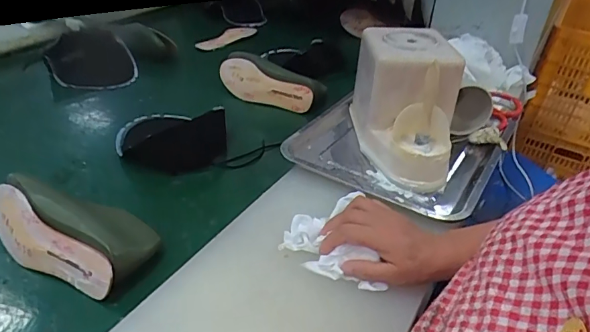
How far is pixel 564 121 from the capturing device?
159.8cm

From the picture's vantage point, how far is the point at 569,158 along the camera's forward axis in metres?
1.65

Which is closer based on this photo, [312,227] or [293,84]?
[312,227]

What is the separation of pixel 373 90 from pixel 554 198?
37.5 cm

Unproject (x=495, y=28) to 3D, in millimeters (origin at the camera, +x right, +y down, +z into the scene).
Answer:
(461, -316, 1008)

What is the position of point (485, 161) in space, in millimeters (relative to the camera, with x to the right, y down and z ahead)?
(299, -7, 687)

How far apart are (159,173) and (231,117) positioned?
249 mm

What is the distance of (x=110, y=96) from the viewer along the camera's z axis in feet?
3.21

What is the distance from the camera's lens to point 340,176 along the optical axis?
0.64 m

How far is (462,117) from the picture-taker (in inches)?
28.75

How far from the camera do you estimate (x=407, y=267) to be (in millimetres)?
460

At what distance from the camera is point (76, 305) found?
517 millimetres

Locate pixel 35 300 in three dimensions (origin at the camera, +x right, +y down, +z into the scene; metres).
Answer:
(-0.305, 0.157, 0.513)

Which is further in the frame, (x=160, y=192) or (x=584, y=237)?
(x=160, y=192)

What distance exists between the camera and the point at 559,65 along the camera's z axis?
148.1 cm

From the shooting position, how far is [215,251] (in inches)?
20.49

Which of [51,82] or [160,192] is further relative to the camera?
[51,82]

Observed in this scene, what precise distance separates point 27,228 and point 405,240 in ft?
1.50

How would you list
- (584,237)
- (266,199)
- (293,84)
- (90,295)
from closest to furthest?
(584,237), (90,295), (266,199), (293,84)

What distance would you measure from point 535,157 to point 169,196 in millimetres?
1507

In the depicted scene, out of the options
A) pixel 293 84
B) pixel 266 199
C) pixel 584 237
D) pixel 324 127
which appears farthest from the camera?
pixel 293 84

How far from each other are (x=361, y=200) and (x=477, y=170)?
0.26 m

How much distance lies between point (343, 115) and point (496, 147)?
10.22 inches
